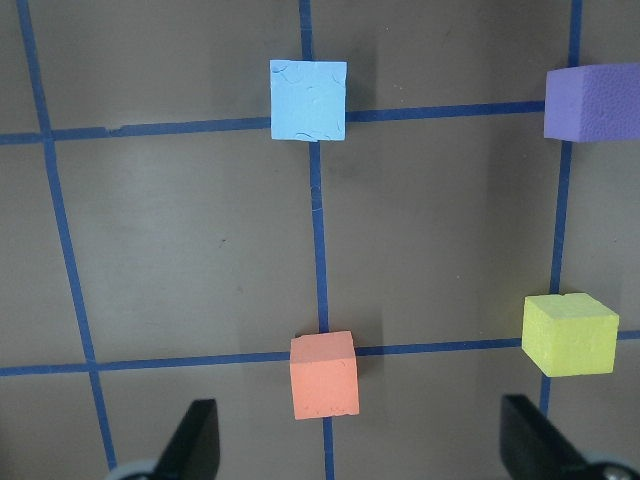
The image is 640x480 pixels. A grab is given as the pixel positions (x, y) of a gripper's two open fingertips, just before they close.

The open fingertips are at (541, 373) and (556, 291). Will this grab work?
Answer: Yes

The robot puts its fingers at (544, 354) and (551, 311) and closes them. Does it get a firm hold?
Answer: No

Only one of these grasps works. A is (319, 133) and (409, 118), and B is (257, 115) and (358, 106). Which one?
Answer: B

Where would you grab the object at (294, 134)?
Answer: [[262, 103], [355, 103]]

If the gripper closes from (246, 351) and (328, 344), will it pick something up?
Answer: No

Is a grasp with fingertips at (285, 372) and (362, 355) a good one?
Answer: Yes

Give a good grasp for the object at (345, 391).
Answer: [[282, 375], [365, 368]]

